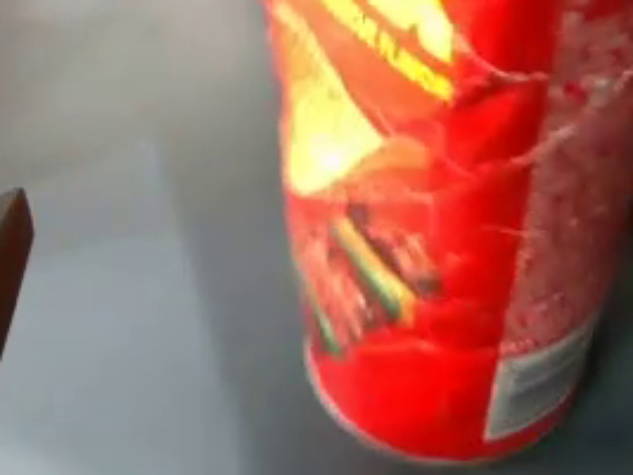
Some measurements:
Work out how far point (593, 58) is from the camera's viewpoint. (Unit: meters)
0.100
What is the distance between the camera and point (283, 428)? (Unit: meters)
0.206
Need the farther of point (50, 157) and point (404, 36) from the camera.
point (50, 157)
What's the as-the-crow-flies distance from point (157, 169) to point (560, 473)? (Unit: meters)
0.168
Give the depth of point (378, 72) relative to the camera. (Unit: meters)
0.110
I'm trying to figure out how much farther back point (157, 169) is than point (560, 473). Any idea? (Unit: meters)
0.087
